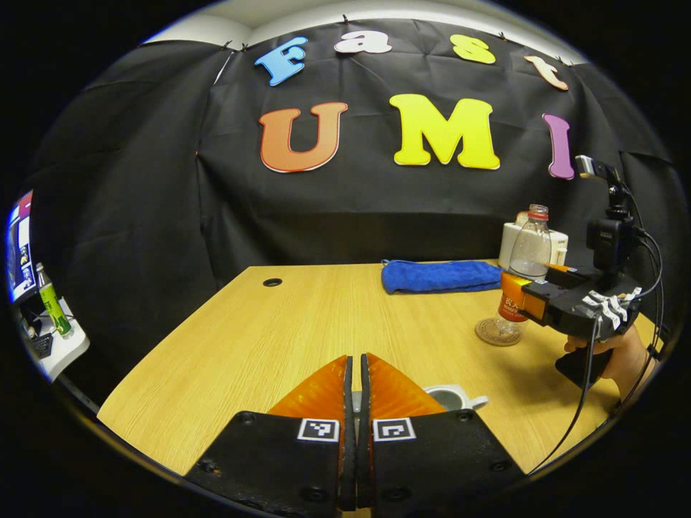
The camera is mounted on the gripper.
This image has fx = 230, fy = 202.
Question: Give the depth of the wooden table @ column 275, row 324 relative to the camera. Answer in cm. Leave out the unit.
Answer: 40.1

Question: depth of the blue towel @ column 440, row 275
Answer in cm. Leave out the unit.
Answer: 53.2

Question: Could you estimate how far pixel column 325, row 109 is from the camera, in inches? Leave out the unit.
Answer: 24.7

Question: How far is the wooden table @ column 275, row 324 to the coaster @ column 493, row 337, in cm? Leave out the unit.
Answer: 38.9

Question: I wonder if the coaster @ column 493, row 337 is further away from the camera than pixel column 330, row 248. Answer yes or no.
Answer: no

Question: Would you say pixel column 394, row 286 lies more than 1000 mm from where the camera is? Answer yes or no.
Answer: no

